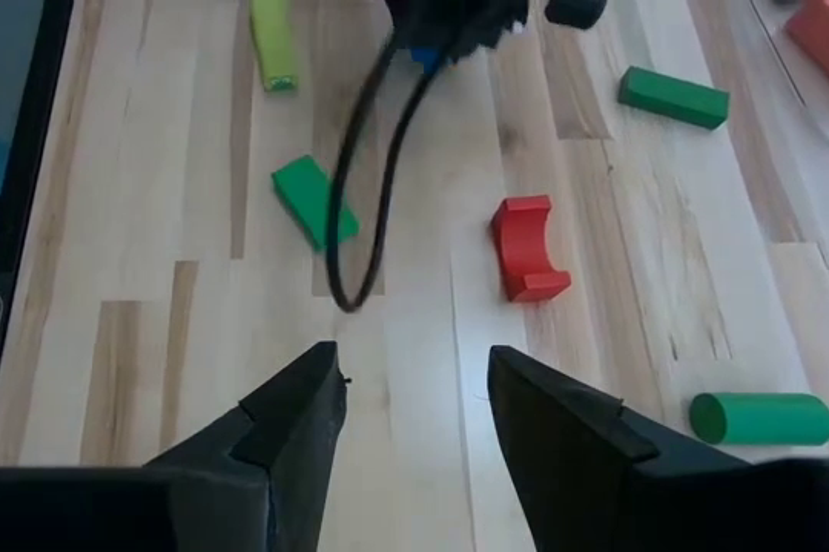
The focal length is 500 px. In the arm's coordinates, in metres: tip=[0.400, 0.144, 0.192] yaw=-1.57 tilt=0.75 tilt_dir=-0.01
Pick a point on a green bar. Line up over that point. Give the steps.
Green bar: pixel (671, 97)
Going straight down, the gripper lands at: (386, 435)
Offset right in the picture ≈ 0.208 m
Offset up in the picture ≈ 0.232 m
Picture right, in the arm's axes = (cos(yaw), sin(yaw)) = (cos(-1.57), sin(-1.57)) = (0.001, -1.000)
Picture up, in the arm's axes = (-sin(yaw), cos(yaw)) = (1.000, 0.001)
Move = offset right × picture right + offset up × picture up = 0.208 × (0.001, -1.000) + 0.232 × (1.000, 0.001) = (0.232, -0.208) m
Target = tip + move = (0.400, 0.144) + (0.232, -0.208) = (0.632, -0.064) m
Length of the move = √(0.232² + (-0.208)²) = 0.312 m
Lined up already (within 0.02 m)? 0.312 ≥ 0.02, so no
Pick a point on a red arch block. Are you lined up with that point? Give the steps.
Red arch block: pixel (535, 282)
Going straight down, the gripper lands at: (386, 435)
Offset right in the picture ≈ 0.086 m
Offset up in the picture ≈ 0.083 m
Picture right, in the arm's axes = (cos(yaw), sin(yaw)) = (cos(-1.57), sin(-1.57)) = (0.001, -1.000)
Picture up, in the arm's axes = (-sin(yaw), cos(yaw)) = (1.000, 0.001)
Move = offset right × picture right + offset up × picture up = 0.086 × (0.001, -1.000) + 0.083 × (1.000, 0.001) = (0.083, -0.086) m
Target = tip + move = (0.400, 0.144) + (0.083, -0.086) = (0.483, 0.058) m
Length of the move = √(0.083² + (-0.086)²) = 0.120 m
Lined up (within 0.02 m)? 0.120 ≥ 0.02, so no
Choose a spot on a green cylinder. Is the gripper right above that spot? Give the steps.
Green cylinder: pixel (736, 419)
Going straight down, the gripper lands at: (386, 435)
Offset right in the picture ≈ 0.191 m
Offset up in the picture ≈ 0.006 m
Picture right, in the arm's axes = (cos(yaw), sin(yaw)) = (cos(-1.57), sin(-1.57)) = (0.001, -1.000)
Picture up, in the arm's axes = (-sin(yaw), cos(yaw)) = (1.000, 0.001)
Move = offset right × picture right + offset up × picture up = 0.191 × (0.001, -1.000) + 0.006 × (1.000, 0.001) = (0.006, -0.191) m
Target = tip + move = (0.400, 0.144) + (0.006, -0.191) = (0.406, -0.047) m
Length of the move = √(0.006² + (-0.191)²) = 0.191 m
Lined up (within 0.02 m)? 0.191 ≥ 0.02, so no
